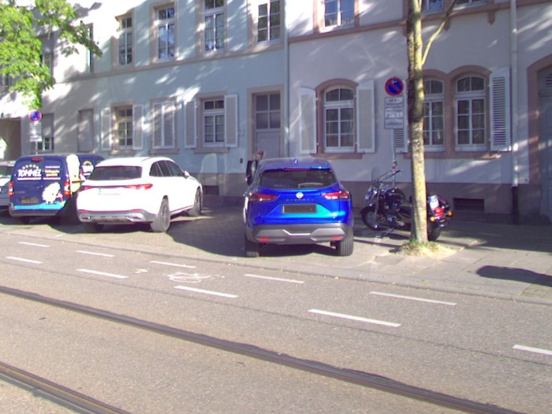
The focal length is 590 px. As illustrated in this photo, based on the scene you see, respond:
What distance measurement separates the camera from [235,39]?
1776 centimetres

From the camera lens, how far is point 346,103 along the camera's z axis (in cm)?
1664

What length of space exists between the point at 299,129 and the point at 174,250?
6.45 meters

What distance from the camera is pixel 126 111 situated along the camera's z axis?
20765 millimetres

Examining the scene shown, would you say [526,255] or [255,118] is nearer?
[526,255]

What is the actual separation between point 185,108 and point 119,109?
11.2 ft

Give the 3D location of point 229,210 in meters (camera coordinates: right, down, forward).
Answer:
(-1.47, 0.10, 18.17)

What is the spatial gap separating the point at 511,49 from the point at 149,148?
11.9 m

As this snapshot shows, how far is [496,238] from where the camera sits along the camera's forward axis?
12.4 metres

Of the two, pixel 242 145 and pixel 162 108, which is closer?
pixel 242 145

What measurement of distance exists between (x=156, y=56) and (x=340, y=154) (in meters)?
7.95

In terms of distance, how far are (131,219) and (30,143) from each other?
1028 cm

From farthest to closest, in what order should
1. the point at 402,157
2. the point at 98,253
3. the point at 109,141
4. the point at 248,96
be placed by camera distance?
the point at 109,141
the point at 248,96
the point at 402,157
the point at 98,253

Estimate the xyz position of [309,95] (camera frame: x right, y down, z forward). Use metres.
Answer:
(0.92, -3.03, 16.35)

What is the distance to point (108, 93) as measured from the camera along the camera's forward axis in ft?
69.7

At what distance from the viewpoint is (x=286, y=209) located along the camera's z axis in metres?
9.39

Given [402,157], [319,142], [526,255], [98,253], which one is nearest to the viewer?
[526,255]

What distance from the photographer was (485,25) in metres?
13.7

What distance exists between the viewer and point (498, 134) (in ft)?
44.5

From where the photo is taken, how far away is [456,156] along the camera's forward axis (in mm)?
14182

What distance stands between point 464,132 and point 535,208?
8.39ft

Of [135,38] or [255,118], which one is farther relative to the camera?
[135,38]

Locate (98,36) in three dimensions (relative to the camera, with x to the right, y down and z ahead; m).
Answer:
(-6.78, -6.33, 21.50)
